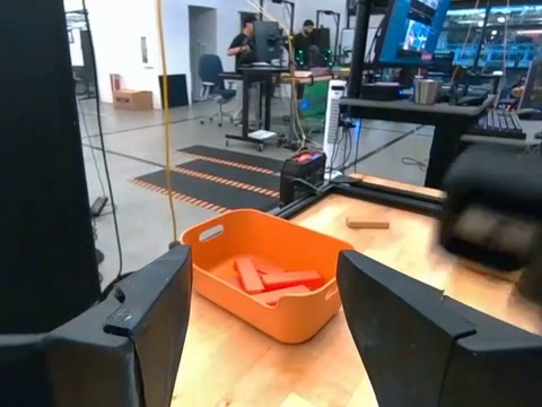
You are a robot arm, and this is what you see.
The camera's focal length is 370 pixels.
1. Which way in the onboard image, up or down, gets the tool pointing at the orange bin at (263, 283)?
down
2. What's the distance to the orange bin at (263, 283) from the camera position? (Unit: centimeters) Leave out the unit.
46.8
